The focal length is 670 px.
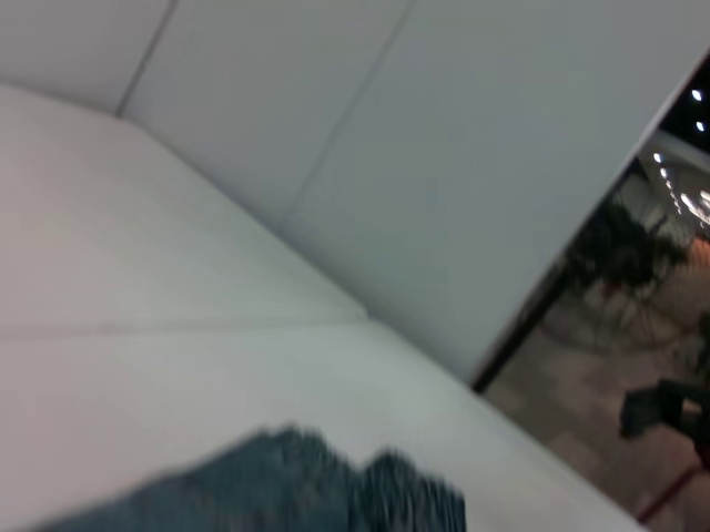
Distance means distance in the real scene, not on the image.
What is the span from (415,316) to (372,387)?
279 millimetres

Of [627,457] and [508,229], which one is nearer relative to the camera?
[508,229]

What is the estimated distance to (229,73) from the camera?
1129mm

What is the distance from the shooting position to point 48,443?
0.396 metres

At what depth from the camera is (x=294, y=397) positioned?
0.605 metres

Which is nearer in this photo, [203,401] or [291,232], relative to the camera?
[203,401]

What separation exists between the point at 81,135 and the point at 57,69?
152 millimetres

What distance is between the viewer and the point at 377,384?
0.735m

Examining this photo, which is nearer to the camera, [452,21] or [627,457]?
[452,21]

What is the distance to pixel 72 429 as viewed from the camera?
16.45 inches

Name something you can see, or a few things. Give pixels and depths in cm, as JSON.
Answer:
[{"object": "shorts", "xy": [301, 488], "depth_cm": 46.8}]

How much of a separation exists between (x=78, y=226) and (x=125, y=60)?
564 millimetres

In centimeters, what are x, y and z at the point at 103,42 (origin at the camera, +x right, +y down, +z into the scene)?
(-39.6, -36.9, 110.9)

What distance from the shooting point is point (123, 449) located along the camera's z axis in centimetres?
42.5

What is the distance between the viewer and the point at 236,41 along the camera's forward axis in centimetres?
112.0

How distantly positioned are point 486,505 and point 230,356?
0.874 feet

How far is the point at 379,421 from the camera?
65.2 cm

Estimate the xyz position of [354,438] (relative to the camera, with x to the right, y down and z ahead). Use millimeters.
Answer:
(6, 149, 595)
